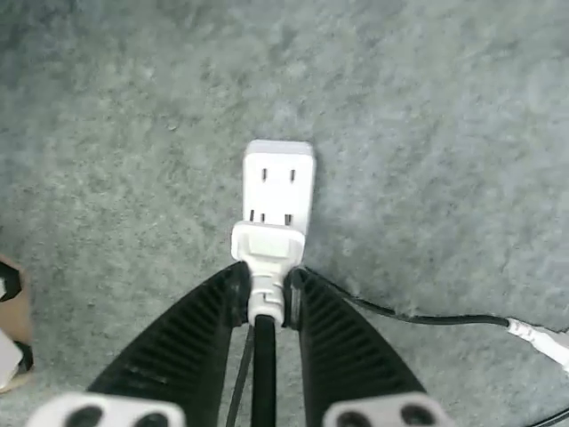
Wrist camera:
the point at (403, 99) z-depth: 17.8 cm.
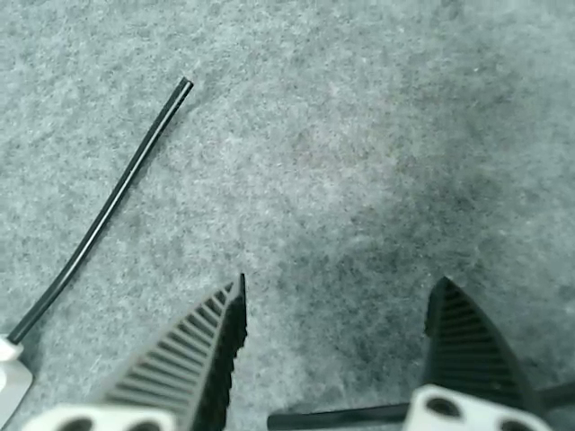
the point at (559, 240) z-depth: 13.5 cm.
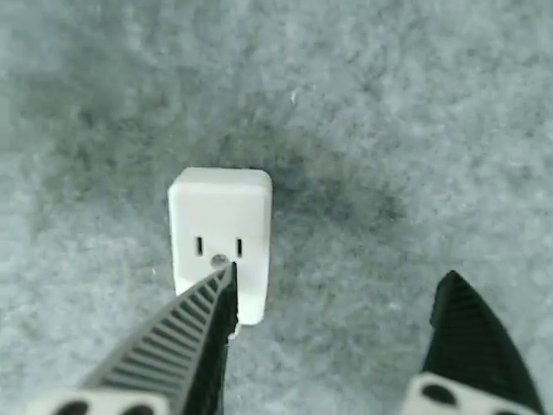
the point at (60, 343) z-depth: 15.8 cm.
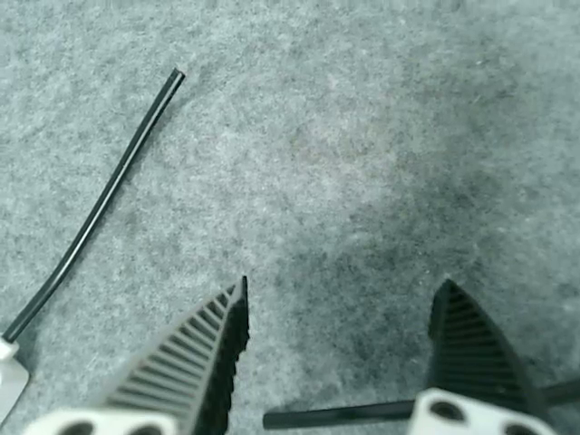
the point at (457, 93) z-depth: 16.2 cm.
